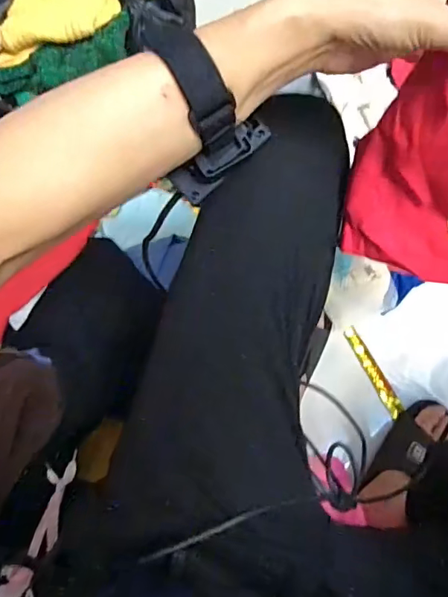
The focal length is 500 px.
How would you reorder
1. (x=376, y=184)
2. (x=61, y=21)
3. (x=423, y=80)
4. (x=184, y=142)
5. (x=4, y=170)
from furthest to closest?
1. (x=61, y=21)
2. (x=376, y=184)
3. (x=423, y=80)
4. (x=184, y=142)
5. (x=4, y=170)

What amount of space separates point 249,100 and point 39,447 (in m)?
0.49

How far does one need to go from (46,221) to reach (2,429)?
407 millimetres

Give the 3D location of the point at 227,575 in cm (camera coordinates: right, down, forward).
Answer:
(0.4, 19.5, 37.2)

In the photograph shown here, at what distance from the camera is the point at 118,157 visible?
9.74 inches

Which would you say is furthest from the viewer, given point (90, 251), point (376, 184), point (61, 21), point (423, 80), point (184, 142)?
point (90, 251)

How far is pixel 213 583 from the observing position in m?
0.36

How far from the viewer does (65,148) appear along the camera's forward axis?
0.754 ft

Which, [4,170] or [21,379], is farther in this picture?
[21,379]

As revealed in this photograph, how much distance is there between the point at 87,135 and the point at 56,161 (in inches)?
0.74

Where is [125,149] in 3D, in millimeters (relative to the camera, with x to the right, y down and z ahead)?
(-49, -75, 246)

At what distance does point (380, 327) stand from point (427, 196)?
16.06 inches

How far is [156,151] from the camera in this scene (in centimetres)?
25.8

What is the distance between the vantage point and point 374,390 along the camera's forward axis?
28.13 inches

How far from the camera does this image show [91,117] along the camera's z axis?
0.23 metres

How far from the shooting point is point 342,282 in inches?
28.64

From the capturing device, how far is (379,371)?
719 mm

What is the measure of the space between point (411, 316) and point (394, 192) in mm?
420

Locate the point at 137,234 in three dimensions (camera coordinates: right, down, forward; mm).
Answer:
(-120, -92, 701)

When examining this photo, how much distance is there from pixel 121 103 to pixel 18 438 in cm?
46.4

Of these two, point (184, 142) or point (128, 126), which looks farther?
point (184, 142)

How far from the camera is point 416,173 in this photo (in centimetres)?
33.9
